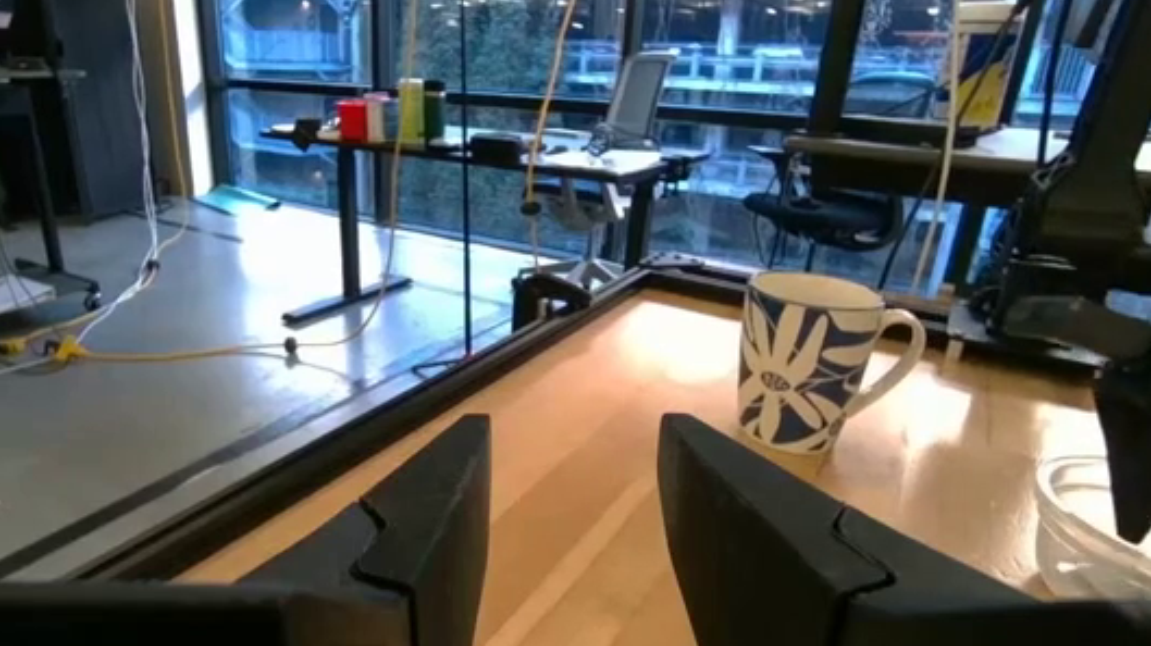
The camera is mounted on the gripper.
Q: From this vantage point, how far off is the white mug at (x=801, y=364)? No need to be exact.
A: I'd estimate 45 centimetres.
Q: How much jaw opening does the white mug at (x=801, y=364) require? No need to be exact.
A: I'd say 11 centimetres.
